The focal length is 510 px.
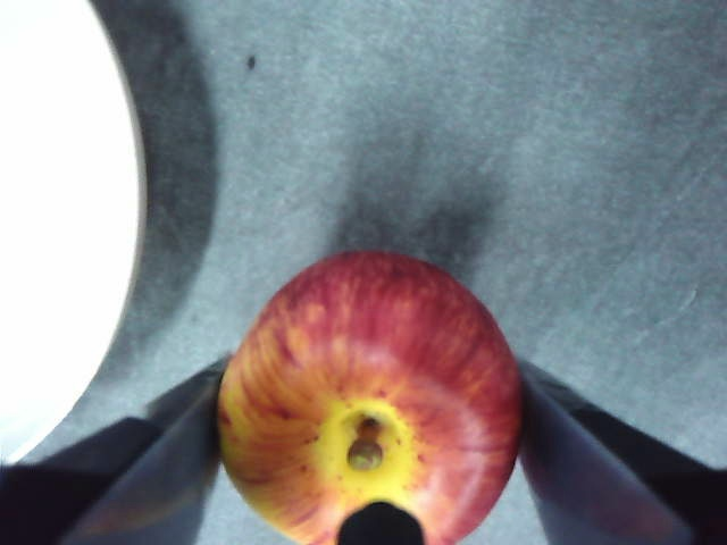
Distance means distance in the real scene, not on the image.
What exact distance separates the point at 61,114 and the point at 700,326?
0.684 feet

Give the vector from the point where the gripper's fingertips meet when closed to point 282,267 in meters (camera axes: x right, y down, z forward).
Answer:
(-0.029, -0.027, 0.033)

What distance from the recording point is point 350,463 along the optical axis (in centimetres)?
10.2

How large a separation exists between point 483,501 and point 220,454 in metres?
0.058

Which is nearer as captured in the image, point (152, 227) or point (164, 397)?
point (164, 397)

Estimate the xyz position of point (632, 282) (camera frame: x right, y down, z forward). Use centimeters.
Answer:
(7.9, 0.4, 15.8)

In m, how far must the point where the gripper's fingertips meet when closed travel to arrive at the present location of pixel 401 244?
0.046

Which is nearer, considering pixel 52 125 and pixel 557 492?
pixel 557 492

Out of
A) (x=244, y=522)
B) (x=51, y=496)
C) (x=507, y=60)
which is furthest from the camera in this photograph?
(x=244, y=522)

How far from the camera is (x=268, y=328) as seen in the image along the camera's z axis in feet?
0.346

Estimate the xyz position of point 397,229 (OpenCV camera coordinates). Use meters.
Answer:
(0.008, -0.013, 0.162)

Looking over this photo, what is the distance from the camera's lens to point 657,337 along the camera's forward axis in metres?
0.159

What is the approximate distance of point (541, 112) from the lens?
6.10 inches

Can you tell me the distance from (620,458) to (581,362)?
0.262 feet

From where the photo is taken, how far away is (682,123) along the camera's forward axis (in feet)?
0.498

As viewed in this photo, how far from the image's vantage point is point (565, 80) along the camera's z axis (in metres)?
0.153

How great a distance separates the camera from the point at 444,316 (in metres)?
0.103

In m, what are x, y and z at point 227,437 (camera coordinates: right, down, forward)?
(-0.030, 0.035, 0.106)

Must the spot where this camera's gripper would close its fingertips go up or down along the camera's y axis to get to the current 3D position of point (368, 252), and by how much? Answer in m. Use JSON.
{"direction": "up", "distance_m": 0.030}

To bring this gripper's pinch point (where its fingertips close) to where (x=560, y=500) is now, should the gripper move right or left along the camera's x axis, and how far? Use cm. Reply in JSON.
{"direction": "right", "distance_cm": 3.7}

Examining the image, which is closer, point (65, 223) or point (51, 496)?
point (51, 496)

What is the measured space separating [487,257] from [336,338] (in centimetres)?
7.7

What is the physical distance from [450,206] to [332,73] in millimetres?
55

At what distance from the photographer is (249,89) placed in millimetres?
162

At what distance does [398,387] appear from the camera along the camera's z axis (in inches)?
3.85

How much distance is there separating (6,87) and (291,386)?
0.479 feet

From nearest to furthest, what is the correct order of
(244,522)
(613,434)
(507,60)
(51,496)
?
(51,496) → (613,434) → (507,60) → (244,522)
